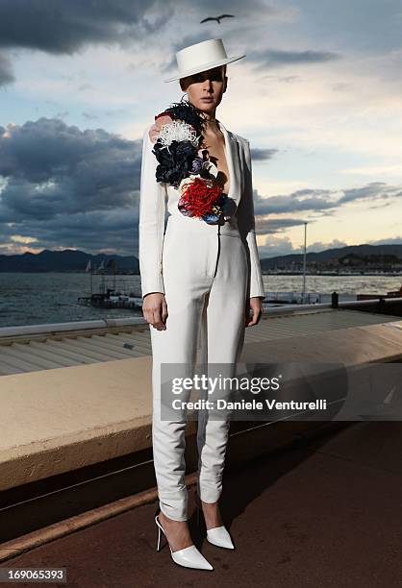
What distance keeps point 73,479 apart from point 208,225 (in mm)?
1150

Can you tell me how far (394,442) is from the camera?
3555 millimetres

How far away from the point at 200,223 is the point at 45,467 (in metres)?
1.07

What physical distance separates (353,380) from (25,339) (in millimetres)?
4032

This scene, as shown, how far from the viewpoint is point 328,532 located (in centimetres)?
238

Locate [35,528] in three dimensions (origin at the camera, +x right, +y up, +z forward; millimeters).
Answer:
(-667, -946, 2258)

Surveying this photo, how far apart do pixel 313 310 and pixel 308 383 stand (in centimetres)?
835

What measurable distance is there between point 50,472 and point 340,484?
1.55 metres

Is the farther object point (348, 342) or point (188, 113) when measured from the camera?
point (348, 342)

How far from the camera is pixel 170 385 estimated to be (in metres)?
2.12

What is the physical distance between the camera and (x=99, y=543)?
7.33 ft

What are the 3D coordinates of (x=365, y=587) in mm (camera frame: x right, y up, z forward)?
(586, -1043, 1993)

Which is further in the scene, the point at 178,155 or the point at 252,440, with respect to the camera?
the point at 252,440

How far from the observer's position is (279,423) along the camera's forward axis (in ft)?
10.9

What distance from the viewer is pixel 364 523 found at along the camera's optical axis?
2479 millimetres

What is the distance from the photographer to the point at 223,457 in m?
2.30

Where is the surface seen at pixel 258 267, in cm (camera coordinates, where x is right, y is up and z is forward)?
(24, 11, 233)

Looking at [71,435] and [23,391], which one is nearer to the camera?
[71,435]

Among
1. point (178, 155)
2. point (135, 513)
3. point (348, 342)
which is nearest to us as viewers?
point (178, 155)

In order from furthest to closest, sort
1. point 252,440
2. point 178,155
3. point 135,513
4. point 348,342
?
point 348,342 > point 252,440 > point 135,513 > point 178,155

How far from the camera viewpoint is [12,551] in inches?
83.2

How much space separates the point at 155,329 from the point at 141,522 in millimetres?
893

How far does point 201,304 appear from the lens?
2125 mm
